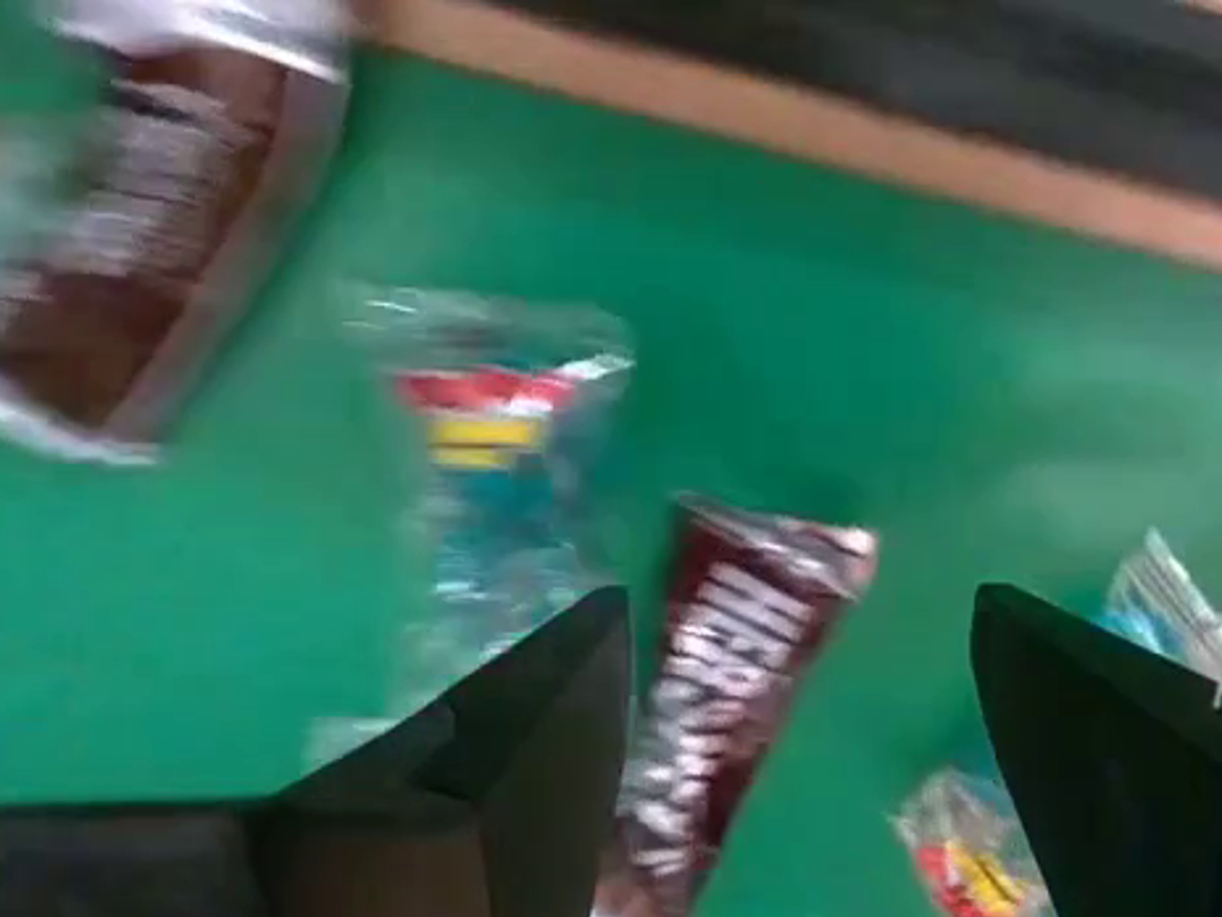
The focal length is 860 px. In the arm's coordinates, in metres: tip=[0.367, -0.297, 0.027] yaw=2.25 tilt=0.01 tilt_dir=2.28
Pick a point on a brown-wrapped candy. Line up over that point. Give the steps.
Brown-wrapped candy: at (728, 691)
Going straight down, the gripper lands at: (813, 579)
Error right in the image ≈ -0.012 m
Error up in the image ≈ -0.018 m
Image right, in the arm's axes = (cos(yaw), sin(yaw)) = (cos(2.25), sin(2.25)) = (-0.628, 0.778)
Image up, in the arm's axes = (-sin(yaw), cos(yaw)) = (-0.778, -0.628)
Move = error right * image right + error up * image up = -0.012 * (-0.628, 0.778) + (-0.018) * (-0.778, -0.628) = (0.022, 0.002) m
Goal = tip + move = (0.367, -0.297) + (0.022, 0.002) = (0.389, -0.295) m
Length of the move = sqrt(0.022^2 + 0.002^2) = 0.022 m
Lined up already (within 0.02 m)? 0.022 >= 0.02, so no
